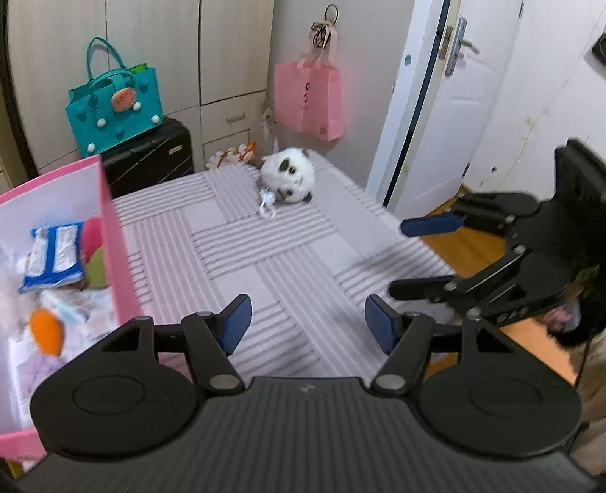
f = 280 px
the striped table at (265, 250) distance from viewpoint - 333 millimeters
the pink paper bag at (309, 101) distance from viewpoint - 924 millimeters
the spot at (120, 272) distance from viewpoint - 197 millimeters
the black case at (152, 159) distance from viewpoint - 756 millimeters
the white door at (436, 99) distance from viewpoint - 779 millimeters
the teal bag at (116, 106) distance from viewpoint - 587 millimeters
